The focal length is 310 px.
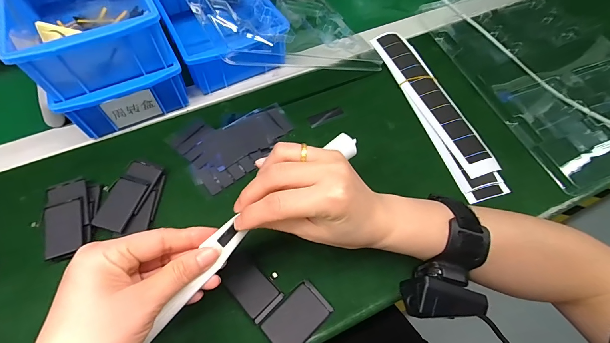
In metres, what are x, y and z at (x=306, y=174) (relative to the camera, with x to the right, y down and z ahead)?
(0.001, 0.002, 0.213)

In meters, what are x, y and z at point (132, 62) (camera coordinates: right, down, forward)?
(-0.177, -0.112, 0.321)

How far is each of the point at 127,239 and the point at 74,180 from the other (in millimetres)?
194

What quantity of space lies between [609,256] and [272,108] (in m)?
0.368

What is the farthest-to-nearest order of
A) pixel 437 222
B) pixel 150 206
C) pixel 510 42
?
pixel 510 42
pixel 150 206
pixel 437 222

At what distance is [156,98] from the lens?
36.7cm

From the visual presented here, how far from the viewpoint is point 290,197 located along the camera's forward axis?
0.687 ft

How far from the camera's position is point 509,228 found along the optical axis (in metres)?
0.268

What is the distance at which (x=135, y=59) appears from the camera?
319 mm

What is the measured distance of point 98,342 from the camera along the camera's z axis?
0.165 metres

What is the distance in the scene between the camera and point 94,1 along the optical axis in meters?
0.393

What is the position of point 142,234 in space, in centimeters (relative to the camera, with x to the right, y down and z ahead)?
(-10.7, 4.1, 20.6)

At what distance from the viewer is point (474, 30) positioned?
507mm

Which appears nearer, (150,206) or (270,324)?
(270,324)

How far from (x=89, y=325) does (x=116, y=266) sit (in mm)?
34

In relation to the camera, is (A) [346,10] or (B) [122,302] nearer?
(B) [122,302]

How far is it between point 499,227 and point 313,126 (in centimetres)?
22.6

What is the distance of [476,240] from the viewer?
0.255 m

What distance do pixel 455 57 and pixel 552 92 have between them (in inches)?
5.86

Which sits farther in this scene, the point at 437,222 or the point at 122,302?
the point at 437,222

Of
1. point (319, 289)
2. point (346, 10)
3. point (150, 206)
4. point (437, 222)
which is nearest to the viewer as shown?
point (437, 222)

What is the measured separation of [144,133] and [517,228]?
1.335 ft

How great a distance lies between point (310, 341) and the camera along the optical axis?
0.898 feet
